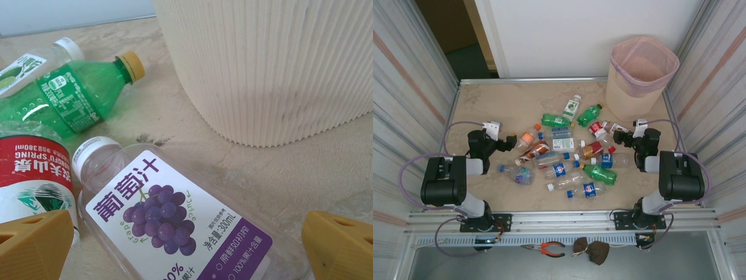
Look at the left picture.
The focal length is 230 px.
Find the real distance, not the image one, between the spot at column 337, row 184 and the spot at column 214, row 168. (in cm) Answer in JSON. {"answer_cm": 8.6}
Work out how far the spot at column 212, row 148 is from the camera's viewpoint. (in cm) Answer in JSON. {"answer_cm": 19.6}
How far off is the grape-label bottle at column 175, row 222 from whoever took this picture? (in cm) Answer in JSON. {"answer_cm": 12.0}
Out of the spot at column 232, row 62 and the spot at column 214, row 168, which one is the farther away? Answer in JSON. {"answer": "spot at column 214, row 168"}
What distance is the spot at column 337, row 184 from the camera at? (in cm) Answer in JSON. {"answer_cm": 15.6}
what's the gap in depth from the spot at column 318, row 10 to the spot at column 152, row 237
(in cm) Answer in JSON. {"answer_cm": 2.1}
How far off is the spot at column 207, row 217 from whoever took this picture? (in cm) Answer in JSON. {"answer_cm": 11.8}
